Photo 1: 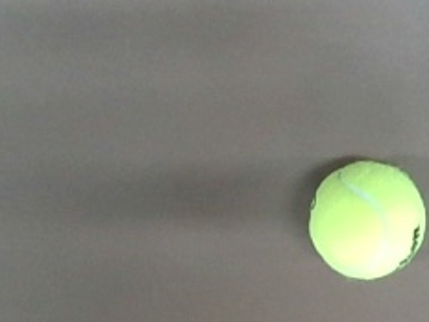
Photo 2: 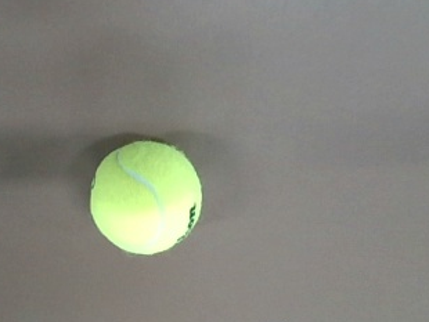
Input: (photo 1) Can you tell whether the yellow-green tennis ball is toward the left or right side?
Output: right
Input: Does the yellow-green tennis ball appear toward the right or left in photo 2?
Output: left
